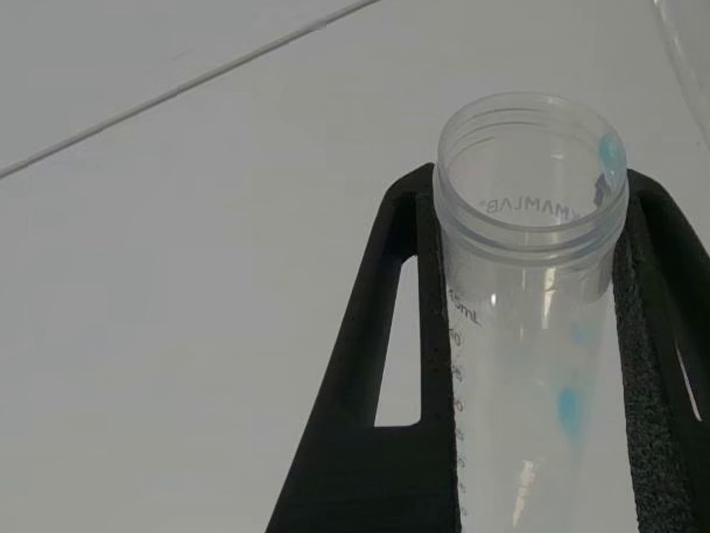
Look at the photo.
From the camera, how far is pixel <280, 330>? Spell it out.
four hundred twenty-four millimetres
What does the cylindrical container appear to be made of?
It appears to be made of clear plastic.
Estimate depth: the tube at <532, 307>. Spell it out.
one hundred nineteen millimetres
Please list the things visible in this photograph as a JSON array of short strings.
["clear open tube with printed markings", "black gripper fingers", "pale flat surface", "thin pale line or rod", "clear object at the upper right edge"]
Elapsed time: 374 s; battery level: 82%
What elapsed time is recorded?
374 s
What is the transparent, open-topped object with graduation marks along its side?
It is a laboratory centrifuge tube without its cap.
Give the depth of pixel <648, 40> relative to the camera. Spell it out.
three hundred eighty-three millimetres
camera to pixel <300, 376> distance pls
Spell it out.
four hundred nineteen millimetres
